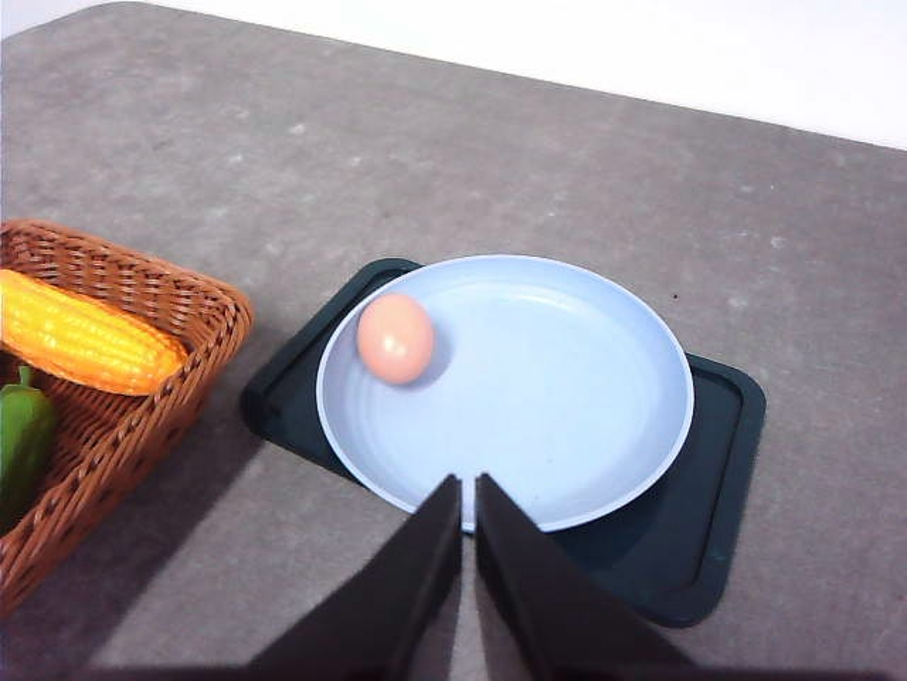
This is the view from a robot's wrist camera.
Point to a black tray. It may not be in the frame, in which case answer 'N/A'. x=693, y=555
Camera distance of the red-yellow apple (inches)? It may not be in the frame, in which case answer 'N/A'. N/A
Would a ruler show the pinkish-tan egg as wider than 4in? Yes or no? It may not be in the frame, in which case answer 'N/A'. no
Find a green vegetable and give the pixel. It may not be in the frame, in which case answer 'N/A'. x=19, y=434
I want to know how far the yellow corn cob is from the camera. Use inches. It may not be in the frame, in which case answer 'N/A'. It's roughly 13.2in from the lens.
